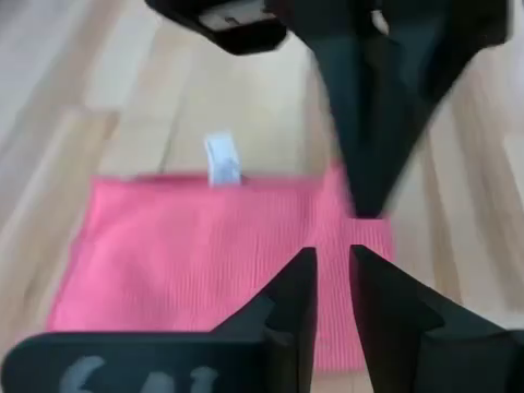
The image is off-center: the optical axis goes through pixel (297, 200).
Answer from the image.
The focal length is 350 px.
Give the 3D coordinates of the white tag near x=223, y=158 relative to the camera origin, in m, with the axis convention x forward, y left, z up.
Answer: [0.227, 0.048, 0.027]
